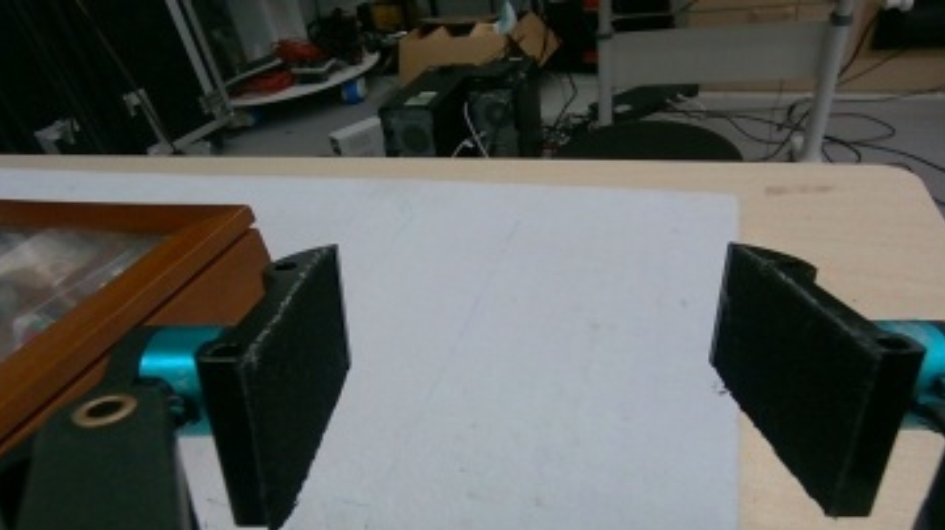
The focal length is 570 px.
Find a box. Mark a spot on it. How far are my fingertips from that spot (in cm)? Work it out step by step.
Where the fingertips would meet: at (530, 347), depth ≈ 11.2 cm
Box: at (455, 40), depth ≈ 233.9 cm
Forward = object depth − fingertip depth = 233.9 − 11.2 = 222.7 cm
Right of the fingertips ≈ -13.2 cm
Down from the fingertips ≈ -113.0 cm
Total distance = √(forward² + right² + down²) = √(222.7² + (-13.2)² + (-113.0)²) = 250.1 cm
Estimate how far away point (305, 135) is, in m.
2.488
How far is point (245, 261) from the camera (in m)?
0.271
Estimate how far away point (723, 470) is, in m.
0.199
